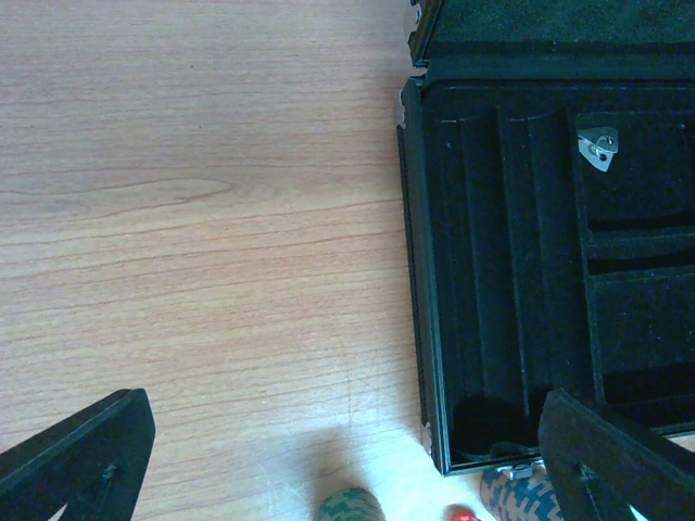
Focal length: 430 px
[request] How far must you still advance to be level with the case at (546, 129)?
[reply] Roughly 18.4 centimeters
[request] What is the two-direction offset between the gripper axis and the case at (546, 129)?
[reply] Right by 11.7 centimeters, up by 3.8 centimeters
